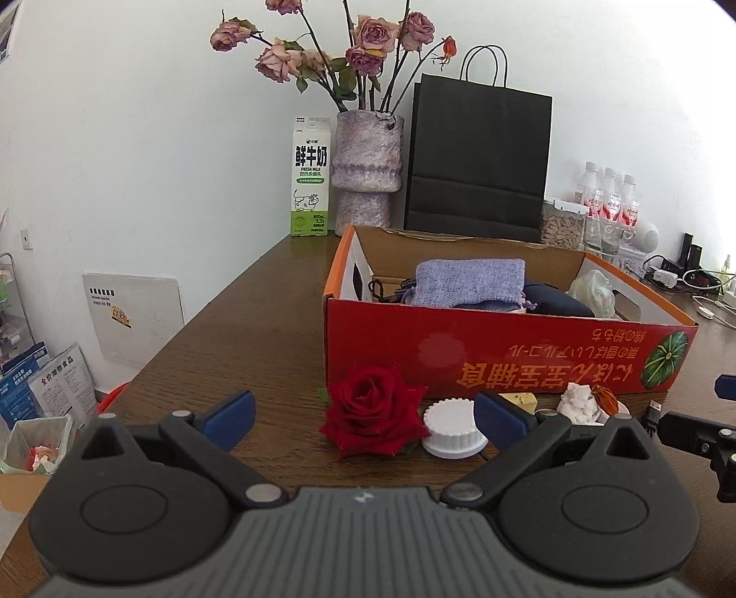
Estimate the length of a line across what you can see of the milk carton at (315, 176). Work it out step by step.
Actual size ≈ 7.0 cm
Edge pixels: (291, 176), (329, 177)
Size in the image = √((329 − 291)² + (177 − 176)²) = 38 px
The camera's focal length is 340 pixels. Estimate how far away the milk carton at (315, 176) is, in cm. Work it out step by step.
Depth = focal length × actual size / size in the image = 340 × 7.0 / 38 = 62.6 cm
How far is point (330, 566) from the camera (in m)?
0.040
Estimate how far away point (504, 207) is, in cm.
57.4
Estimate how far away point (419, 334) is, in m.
0.202
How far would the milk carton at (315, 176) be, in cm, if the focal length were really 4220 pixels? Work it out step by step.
Depth = focal length × actual size / size in the image = 4220 × 7.0 / 38 = 777.4 cm
